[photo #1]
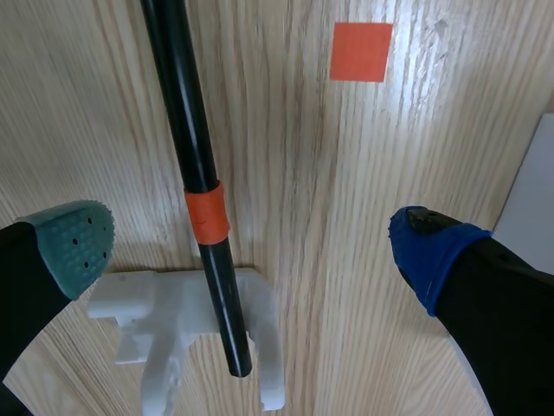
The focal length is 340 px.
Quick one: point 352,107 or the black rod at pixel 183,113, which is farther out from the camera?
point 352,107
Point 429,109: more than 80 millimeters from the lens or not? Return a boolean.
true
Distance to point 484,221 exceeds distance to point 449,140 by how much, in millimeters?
about 27 millimeters
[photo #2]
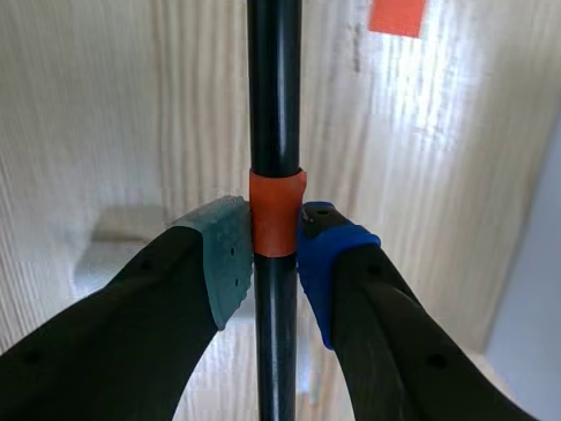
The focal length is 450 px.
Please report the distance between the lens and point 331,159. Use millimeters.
about 184 millimeters
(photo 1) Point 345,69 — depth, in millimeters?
about 120 millimeters
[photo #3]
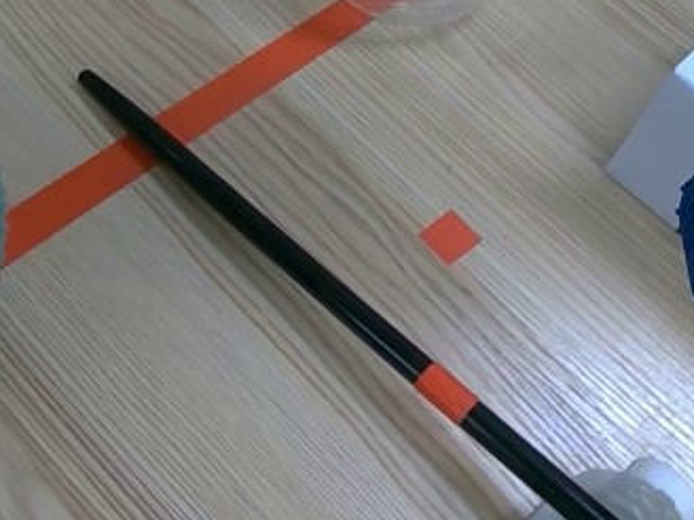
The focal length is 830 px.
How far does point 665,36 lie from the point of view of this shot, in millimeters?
about 405 millimeters
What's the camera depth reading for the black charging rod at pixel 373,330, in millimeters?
about 307 millimeters
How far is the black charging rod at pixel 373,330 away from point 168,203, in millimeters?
about 104 millimeters
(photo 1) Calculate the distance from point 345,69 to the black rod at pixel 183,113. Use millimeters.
about 60 millimeters
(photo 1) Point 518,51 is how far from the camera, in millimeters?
about 121 millimeters
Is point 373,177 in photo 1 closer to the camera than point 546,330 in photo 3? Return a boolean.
true
